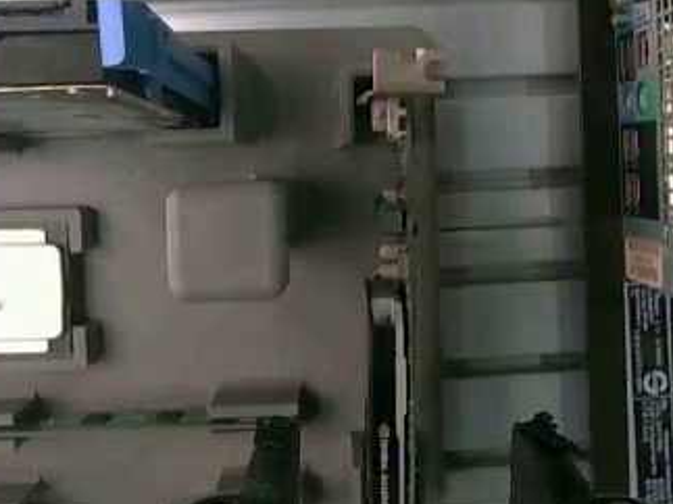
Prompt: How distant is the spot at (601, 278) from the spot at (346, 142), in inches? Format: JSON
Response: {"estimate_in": 4.7}

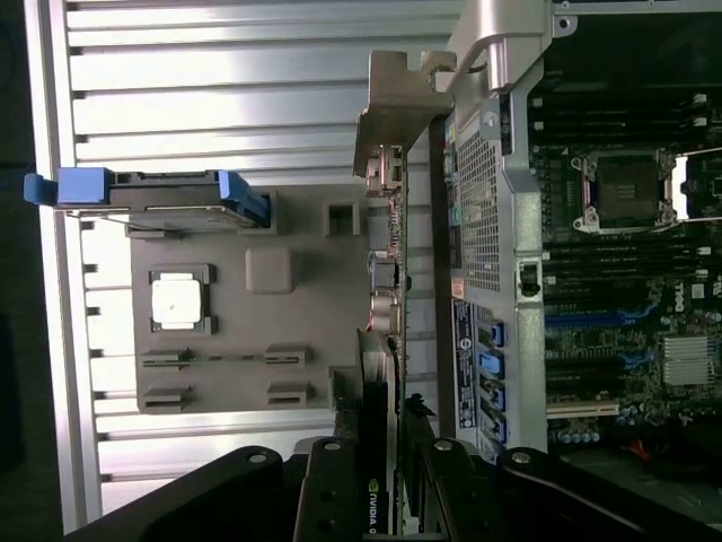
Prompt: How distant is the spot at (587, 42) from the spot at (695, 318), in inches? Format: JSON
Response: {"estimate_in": 11.0}

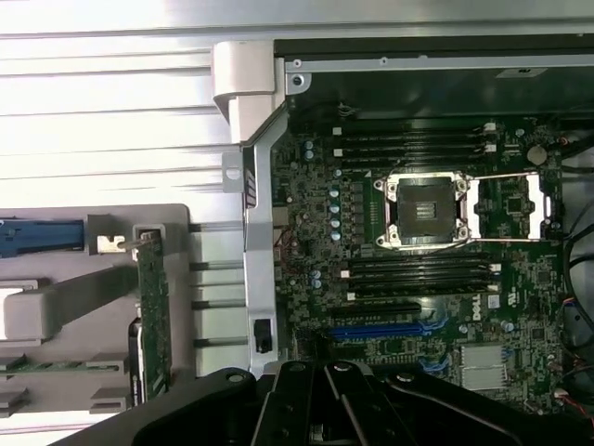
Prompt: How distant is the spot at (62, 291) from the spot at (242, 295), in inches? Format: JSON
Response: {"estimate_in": 6.6}

